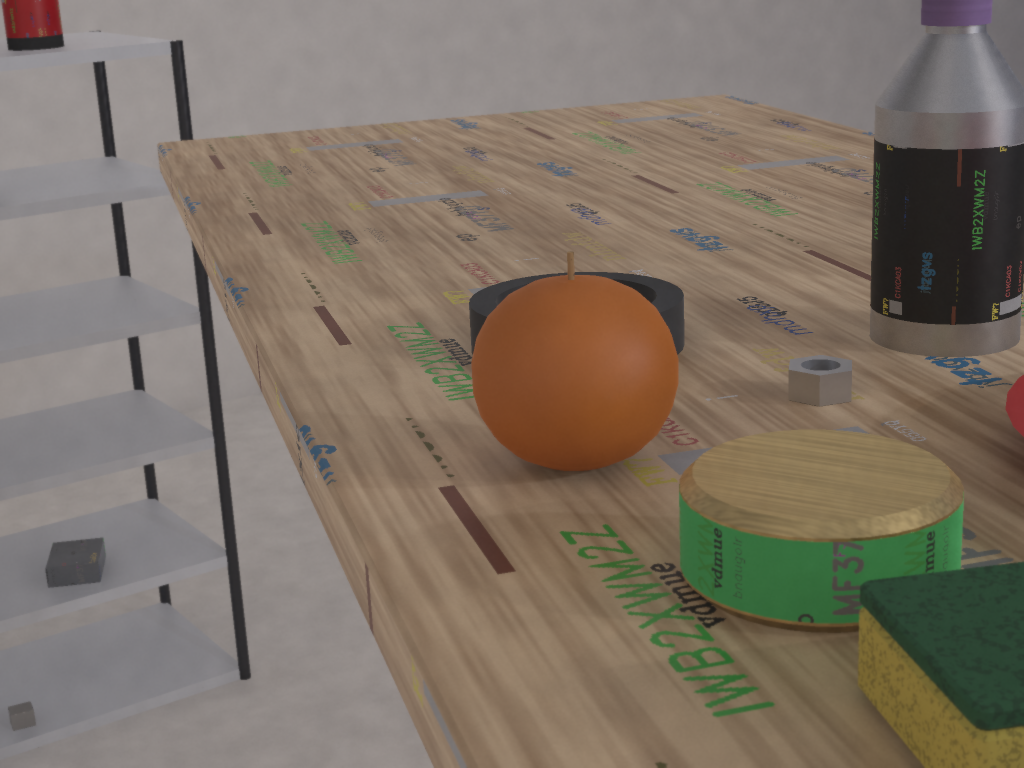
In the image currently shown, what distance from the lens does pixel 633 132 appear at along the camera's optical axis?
138.3 cm

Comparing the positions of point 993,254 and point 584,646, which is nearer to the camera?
point 584,646

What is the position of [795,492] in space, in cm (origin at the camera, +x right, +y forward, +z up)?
(8.3, 45.8, -3.2)

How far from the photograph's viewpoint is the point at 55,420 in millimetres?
2126

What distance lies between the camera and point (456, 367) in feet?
2.35

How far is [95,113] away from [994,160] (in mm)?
2614

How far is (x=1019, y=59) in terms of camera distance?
457.6 cm

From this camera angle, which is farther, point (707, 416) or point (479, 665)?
point (707, 416)

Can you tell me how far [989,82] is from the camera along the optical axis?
26.36 inches

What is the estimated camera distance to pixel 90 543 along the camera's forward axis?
2.07 meters

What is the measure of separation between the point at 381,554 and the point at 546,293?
0.373 ft

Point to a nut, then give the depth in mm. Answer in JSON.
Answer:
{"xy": [820, 380], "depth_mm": 636}

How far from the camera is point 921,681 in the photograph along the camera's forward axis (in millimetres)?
369

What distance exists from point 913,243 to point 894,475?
24.8 cm

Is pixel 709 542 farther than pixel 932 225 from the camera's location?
No

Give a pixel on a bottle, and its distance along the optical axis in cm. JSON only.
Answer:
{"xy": [949, 193], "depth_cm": 67.6}

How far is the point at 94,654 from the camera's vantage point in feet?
7.20

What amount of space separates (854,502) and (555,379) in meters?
0.13

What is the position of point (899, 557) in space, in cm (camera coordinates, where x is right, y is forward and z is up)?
(10.9, 43.9, -4.9)
